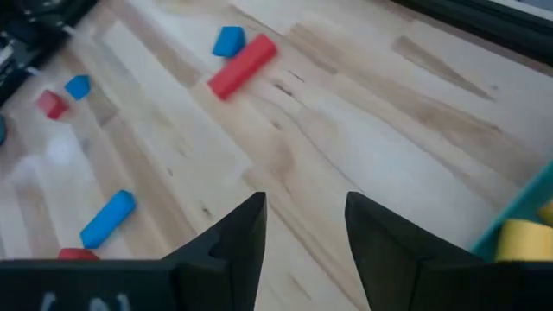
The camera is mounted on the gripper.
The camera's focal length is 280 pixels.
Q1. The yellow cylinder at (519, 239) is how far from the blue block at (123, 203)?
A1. 370 millimeters

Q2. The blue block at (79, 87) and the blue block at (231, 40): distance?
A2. 292 millimeters

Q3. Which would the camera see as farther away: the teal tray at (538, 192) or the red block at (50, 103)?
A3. the red block

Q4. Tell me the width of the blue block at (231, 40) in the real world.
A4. 33 millimeters

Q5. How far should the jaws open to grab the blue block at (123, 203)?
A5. 27 millimeters

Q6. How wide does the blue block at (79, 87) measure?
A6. 40 millimeters

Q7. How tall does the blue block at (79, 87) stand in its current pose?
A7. 19 millimeters

